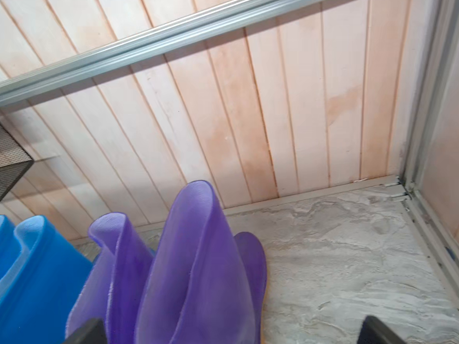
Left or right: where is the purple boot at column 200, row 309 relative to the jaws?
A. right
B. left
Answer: B
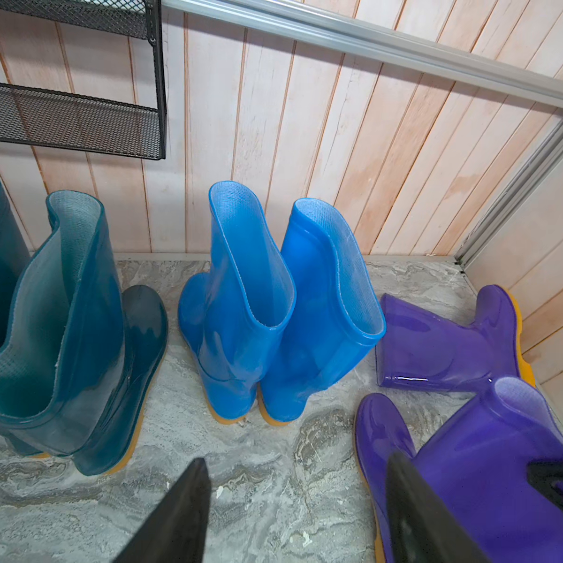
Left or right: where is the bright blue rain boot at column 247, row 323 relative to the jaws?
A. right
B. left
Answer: B
